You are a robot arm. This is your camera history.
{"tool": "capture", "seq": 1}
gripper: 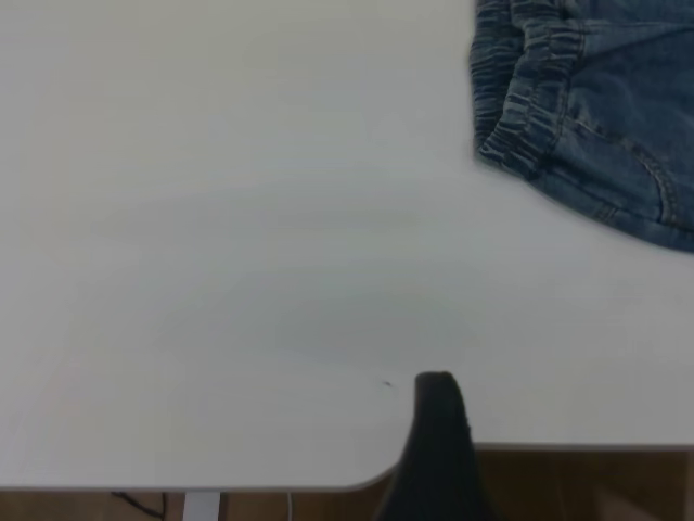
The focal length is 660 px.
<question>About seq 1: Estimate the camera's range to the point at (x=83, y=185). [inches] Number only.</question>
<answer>18.1</answer>
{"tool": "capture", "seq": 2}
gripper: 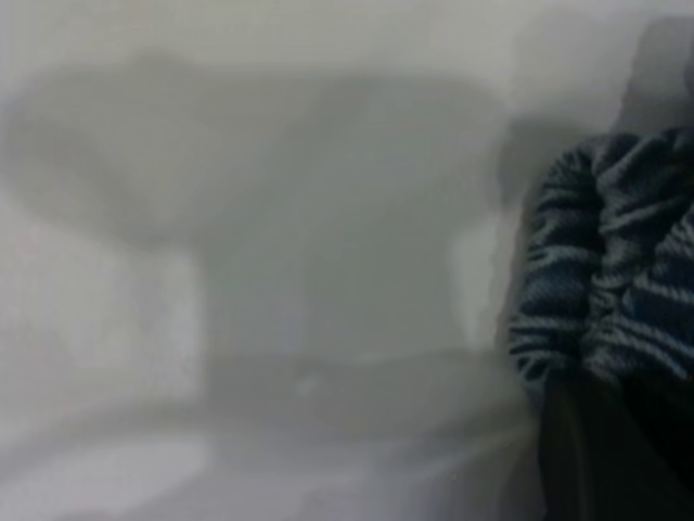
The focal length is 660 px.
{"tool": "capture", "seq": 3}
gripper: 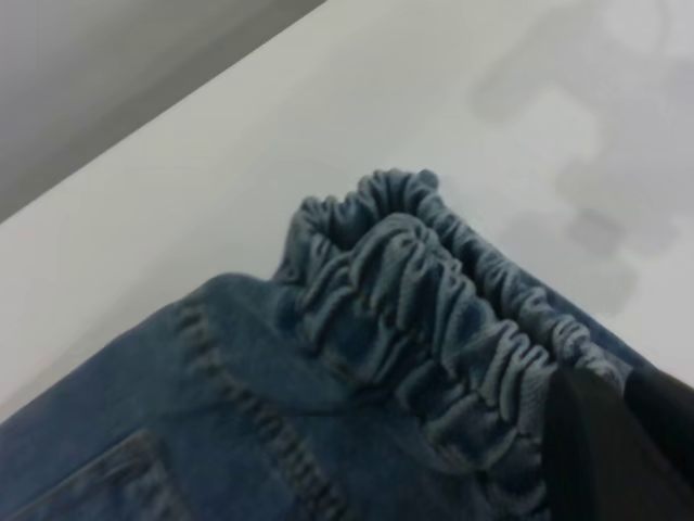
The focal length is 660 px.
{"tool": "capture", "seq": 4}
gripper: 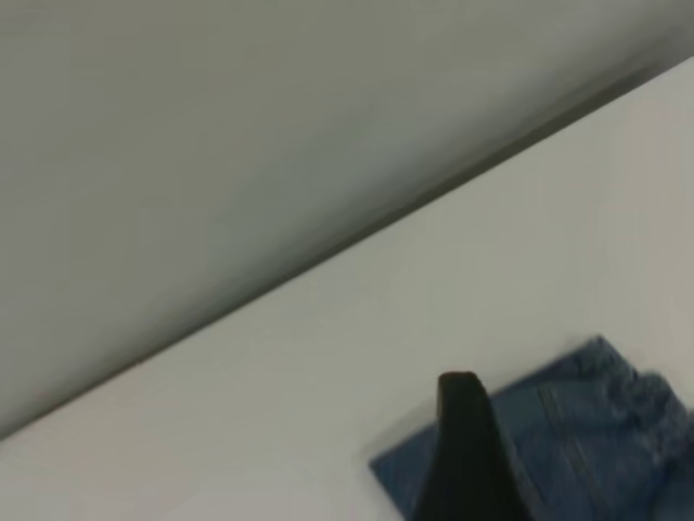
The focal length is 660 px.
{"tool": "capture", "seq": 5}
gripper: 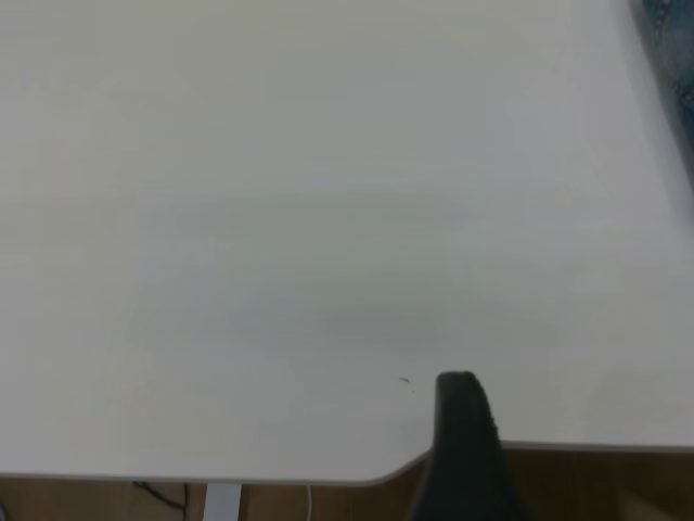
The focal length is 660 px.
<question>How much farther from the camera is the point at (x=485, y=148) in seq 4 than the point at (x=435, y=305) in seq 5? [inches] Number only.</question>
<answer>18.0</answer>
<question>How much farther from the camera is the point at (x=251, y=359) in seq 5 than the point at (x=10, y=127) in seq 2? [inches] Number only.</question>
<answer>7.9</answer>
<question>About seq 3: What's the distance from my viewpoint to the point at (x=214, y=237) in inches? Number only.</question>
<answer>15.4</answer>
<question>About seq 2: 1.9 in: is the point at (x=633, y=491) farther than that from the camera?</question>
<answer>yes</answer>
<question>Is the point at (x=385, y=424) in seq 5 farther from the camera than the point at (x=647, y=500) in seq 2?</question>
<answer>yes</answer>
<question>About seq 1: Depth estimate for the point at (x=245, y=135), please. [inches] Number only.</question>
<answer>18.8</answer>
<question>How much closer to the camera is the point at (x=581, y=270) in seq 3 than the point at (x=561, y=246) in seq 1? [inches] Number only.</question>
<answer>2.7</answer>
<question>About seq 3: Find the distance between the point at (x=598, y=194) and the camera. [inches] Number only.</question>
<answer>15.3</answer>
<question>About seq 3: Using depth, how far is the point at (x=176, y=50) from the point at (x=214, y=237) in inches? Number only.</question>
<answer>6.3</answer>
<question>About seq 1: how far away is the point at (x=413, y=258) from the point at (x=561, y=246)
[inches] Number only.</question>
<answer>3.8</answer>
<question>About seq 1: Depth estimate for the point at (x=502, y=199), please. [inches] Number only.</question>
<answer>17.9</answer>
